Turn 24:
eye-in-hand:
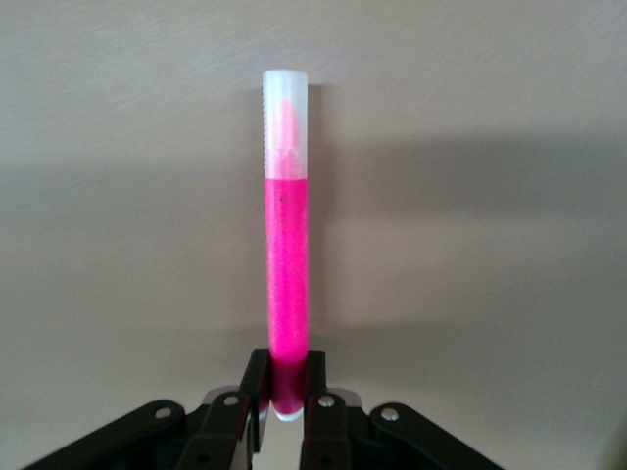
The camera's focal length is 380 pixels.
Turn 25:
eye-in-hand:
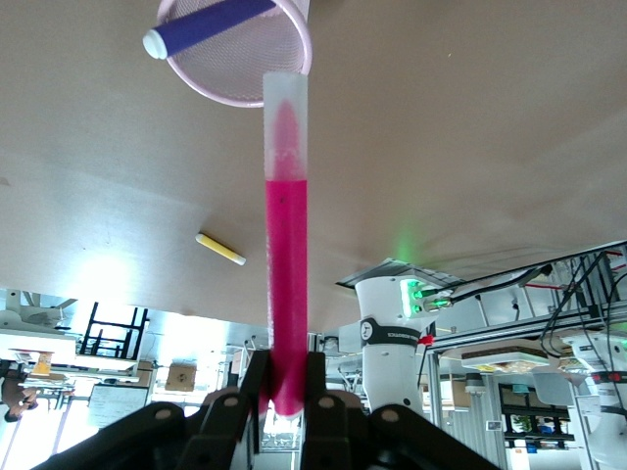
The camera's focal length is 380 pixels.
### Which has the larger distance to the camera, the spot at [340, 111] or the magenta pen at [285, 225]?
spot at [340, 111]

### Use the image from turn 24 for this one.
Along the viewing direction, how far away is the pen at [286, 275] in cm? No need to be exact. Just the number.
14

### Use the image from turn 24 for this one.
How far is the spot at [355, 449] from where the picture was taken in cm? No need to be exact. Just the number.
11

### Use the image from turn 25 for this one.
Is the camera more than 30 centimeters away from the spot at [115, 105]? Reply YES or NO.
YES

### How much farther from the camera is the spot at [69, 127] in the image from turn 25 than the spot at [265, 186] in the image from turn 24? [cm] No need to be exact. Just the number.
31

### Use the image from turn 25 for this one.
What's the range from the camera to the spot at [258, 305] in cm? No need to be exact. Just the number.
115

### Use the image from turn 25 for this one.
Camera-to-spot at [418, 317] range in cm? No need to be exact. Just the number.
81

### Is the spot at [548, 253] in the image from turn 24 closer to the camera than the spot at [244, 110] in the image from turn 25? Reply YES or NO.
YES

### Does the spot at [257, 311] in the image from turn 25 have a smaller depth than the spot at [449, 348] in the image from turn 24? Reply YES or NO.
NO

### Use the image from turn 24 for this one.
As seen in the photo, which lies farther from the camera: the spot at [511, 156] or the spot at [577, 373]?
spot at [577, 373]

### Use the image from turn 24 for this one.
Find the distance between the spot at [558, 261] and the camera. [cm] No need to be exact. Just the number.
15

